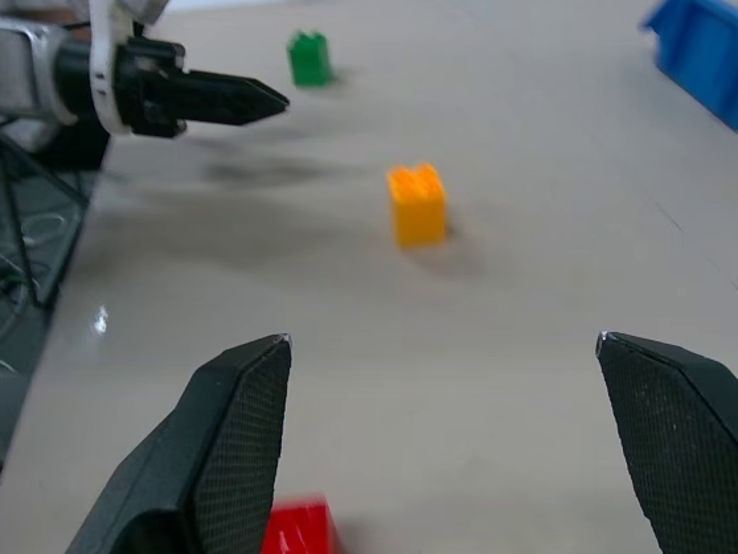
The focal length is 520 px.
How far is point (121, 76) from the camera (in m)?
0.30
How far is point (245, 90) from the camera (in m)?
0.33
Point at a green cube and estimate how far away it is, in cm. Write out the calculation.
Pixel: (310, 48)
Edge pixels: (290, 62), (329, 56)
Apparent size = √((329 − 290)² + (62 − 56)²) = 39 px
Actual size ≈ 3.4 cm
Distance from the camera = focal length × actual size ÷ apparent size = 520 × 3.4 ÷ 39 = 45.3 cm
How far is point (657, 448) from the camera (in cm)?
7.9
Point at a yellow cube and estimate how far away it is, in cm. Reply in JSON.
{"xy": [418, 196], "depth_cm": 28.7}
